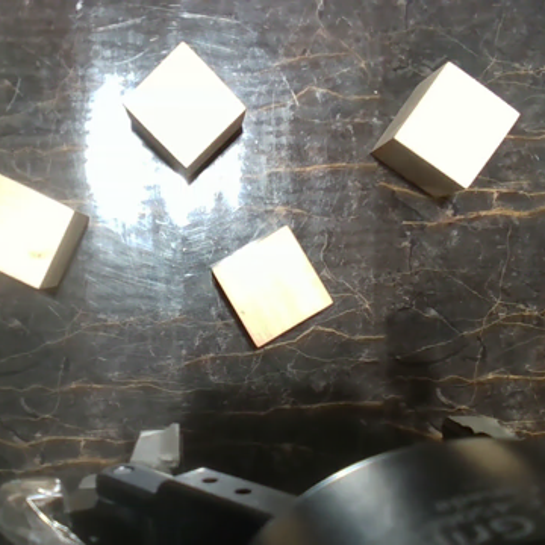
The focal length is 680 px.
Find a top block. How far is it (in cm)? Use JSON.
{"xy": [186, 112], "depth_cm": 37.5}
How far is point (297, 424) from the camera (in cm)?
42.7
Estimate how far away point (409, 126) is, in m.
0.374
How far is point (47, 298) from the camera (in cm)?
42.6
